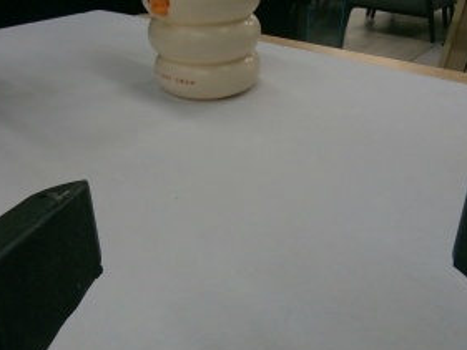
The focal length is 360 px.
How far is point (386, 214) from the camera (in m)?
0.21
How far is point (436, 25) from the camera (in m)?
3.23
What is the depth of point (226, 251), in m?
0.19
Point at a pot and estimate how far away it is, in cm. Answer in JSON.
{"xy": [206, 52], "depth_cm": 30.2}
